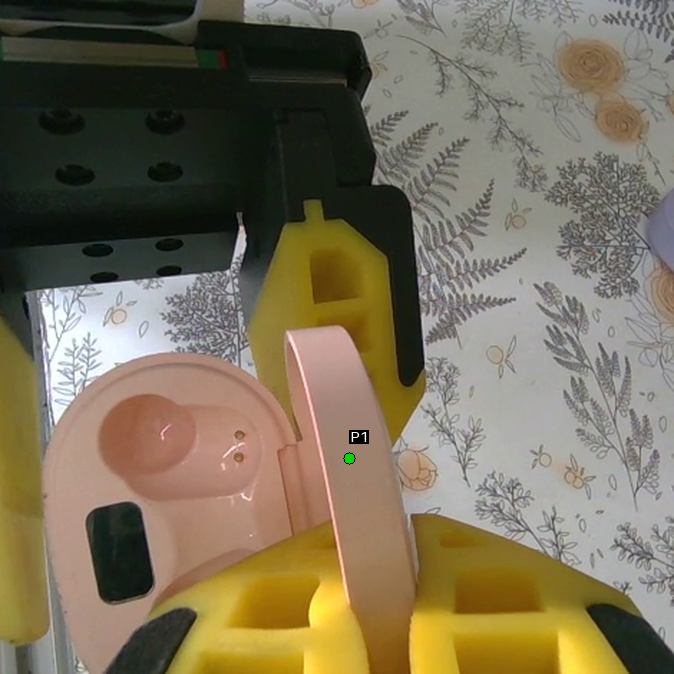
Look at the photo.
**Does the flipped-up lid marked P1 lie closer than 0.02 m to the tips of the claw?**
no

